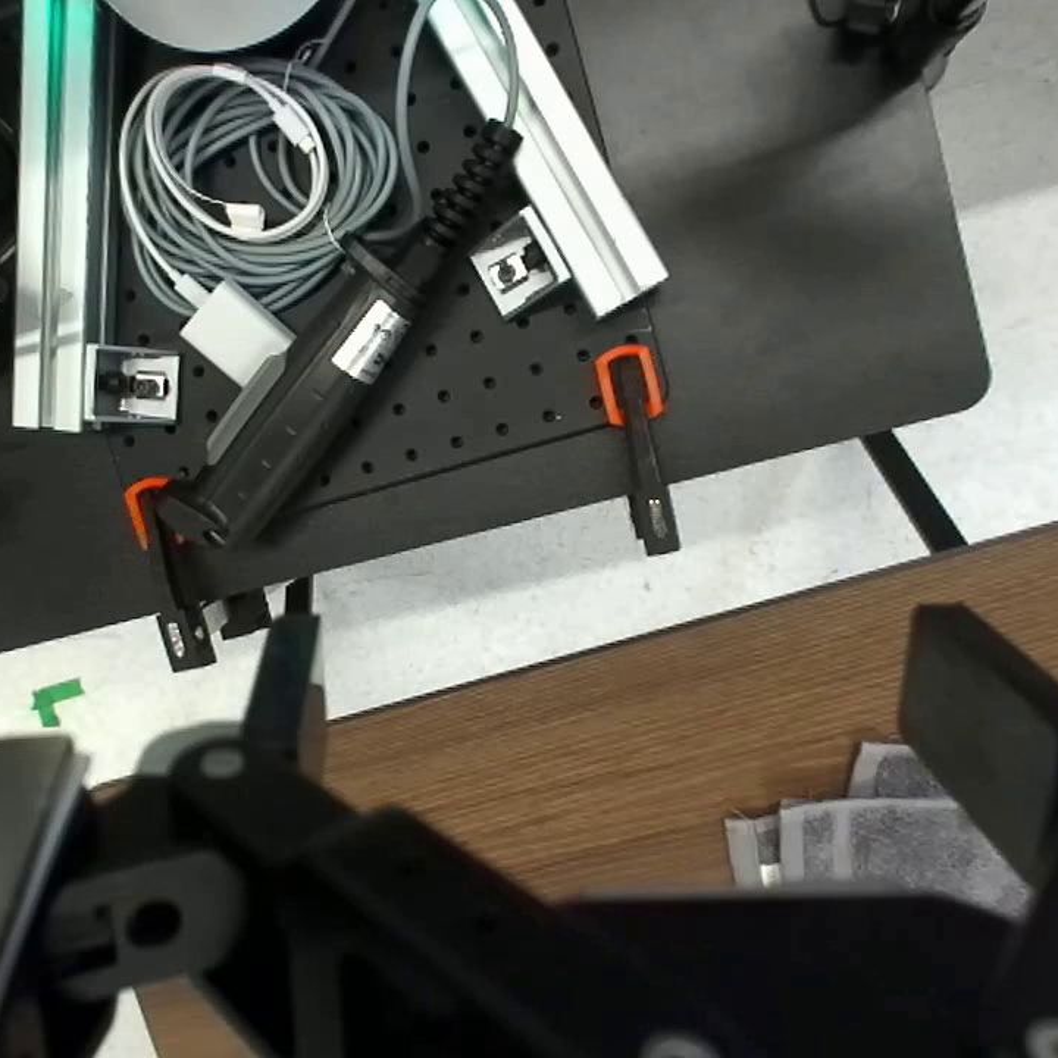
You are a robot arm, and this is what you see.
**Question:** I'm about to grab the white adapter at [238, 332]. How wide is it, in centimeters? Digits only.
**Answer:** 4.5

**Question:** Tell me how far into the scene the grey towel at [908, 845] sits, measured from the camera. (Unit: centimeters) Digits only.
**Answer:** 58.4

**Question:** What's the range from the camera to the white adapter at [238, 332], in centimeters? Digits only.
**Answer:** 56.8

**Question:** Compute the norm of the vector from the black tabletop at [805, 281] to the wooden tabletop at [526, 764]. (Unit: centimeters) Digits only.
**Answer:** 30.8

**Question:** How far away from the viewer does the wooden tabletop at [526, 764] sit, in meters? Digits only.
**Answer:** 0.626

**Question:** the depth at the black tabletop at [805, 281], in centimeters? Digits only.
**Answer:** 56.4

